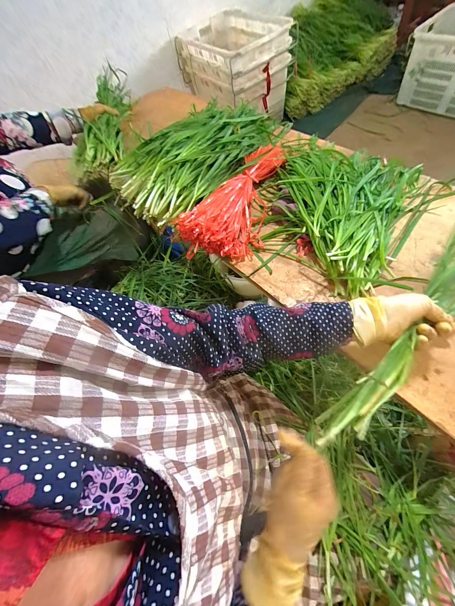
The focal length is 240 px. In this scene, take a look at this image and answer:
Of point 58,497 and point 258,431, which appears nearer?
point 58,497

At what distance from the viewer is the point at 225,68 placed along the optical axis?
1380mm

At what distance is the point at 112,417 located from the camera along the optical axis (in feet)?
0.55

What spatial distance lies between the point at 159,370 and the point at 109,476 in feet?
0.26

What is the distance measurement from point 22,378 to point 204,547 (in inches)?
6.30

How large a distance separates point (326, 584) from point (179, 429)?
412mm

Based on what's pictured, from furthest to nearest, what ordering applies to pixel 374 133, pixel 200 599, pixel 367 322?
pixel 374 133, pixel 367 322, pixel 200 599

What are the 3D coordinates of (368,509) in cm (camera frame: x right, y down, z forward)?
(24.3, 35.7, 40.9)

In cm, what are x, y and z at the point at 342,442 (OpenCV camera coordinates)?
(22.3, 27.0, 45.8)

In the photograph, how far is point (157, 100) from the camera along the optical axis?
99.5 centimetres

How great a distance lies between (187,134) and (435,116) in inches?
77.68

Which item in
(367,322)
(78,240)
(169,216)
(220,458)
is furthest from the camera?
(78,240)

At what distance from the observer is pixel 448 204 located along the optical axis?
1.628 feet

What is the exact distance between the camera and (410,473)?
46.0cm

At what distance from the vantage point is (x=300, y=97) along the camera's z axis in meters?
1.74

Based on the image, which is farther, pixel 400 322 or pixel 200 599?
pixel 400 322

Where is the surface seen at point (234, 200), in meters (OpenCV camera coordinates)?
(0.014, -0.226, 0.522)

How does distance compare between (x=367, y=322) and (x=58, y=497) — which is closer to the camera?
(x=58, y=497)

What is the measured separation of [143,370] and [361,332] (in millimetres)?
276

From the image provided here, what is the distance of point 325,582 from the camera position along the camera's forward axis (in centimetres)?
36.6

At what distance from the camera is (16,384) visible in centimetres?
14.0

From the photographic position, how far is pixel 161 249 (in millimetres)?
1046
